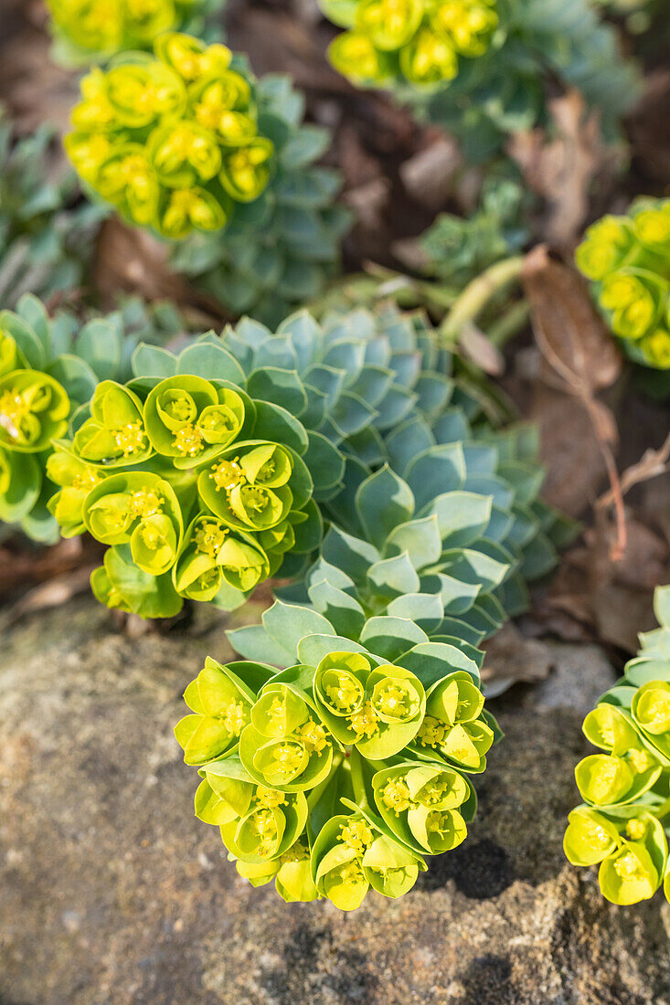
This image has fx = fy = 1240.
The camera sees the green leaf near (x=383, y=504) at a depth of 24.6 centimeters.
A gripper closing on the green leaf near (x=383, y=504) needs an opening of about 1.2 centimeters.
